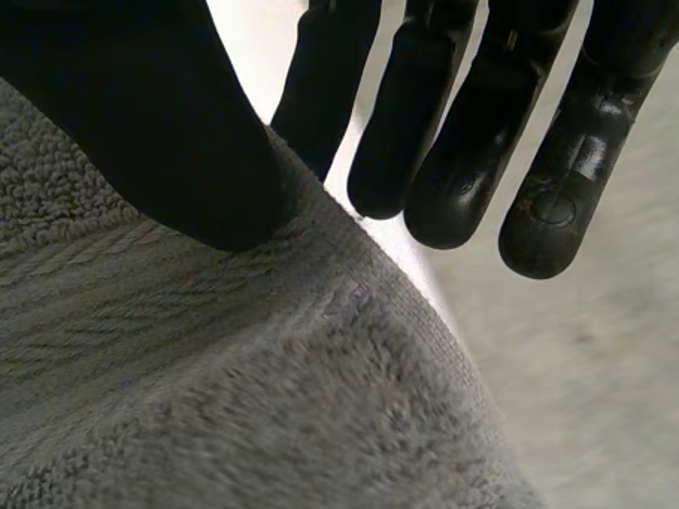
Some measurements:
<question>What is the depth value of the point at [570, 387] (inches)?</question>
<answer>Around 20.4 inches</answer>
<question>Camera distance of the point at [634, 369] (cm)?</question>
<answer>Around 49.3 centimeters</answer>
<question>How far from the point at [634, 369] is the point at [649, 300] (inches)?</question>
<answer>Around 2.4 inches</answer>
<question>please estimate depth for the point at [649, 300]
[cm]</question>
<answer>Around 48.5 centimeters</answer>
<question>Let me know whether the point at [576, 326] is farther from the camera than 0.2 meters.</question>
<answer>Yes</answer>
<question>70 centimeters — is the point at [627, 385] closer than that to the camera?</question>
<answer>Yes</answer>
